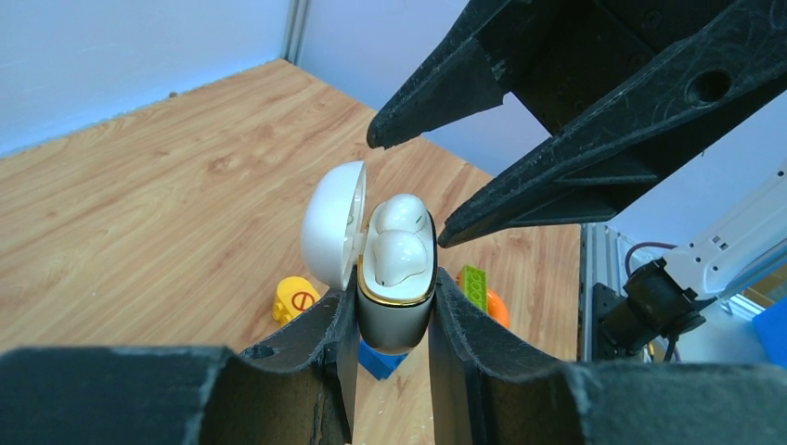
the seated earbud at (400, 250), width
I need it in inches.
0.6in.

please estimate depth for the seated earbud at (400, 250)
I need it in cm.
10.9cm.

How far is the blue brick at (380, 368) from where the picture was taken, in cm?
40.4cm.

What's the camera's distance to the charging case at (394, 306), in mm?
105mm.

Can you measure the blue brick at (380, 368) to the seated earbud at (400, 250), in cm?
32.6cm.

